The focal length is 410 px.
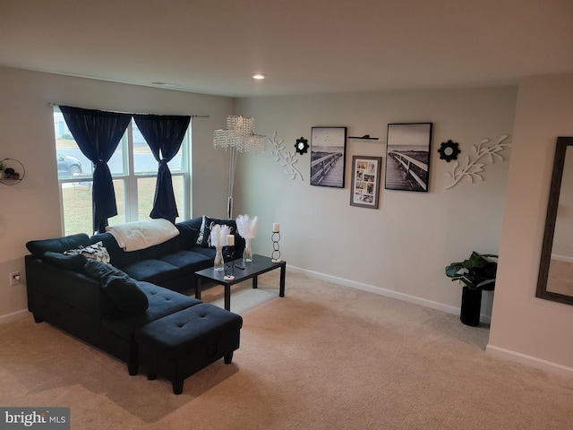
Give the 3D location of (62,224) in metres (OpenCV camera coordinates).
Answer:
(-2.37, 0.10, 4.38)

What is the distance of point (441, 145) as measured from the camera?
4418 mm

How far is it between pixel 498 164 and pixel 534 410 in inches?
89.1

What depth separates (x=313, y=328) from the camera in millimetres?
4121

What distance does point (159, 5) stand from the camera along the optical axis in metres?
1.81

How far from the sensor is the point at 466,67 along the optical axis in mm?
3018

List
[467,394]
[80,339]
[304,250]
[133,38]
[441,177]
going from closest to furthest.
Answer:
1. [133,38]
2. [467,394]
3. [80,339]
4. [441,177]
5. [304,250]

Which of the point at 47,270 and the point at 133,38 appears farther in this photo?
the point at 47,270

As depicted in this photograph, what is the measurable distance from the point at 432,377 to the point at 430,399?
1.02ft

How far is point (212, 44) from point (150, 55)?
0.68 meters

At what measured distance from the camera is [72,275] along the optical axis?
351 centimetres

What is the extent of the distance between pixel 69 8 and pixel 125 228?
3082 mm

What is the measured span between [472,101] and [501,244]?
154 centimetres

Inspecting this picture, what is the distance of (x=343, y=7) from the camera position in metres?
1.72

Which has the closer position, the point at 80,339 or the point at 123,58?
the point at 123,58

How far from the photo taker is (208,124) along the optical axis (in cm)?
580

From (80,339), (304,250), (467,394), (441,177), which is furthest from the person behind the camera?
(304,250)

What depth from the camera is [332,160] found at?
521 cm

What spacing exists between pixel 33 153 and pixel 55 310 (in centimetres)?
153

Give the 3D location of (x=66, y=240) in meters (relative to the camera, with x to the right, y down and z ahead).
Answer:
(-2.20, 0.26, 4.14)

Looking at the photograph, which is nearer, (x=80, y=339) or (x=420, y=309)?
(x=80, y=339)

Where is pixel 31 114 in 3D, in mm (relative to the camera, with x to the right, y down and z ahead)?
(-2449, -968, 3984)

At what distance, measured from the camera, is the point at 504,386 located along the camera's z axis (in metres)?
3.23
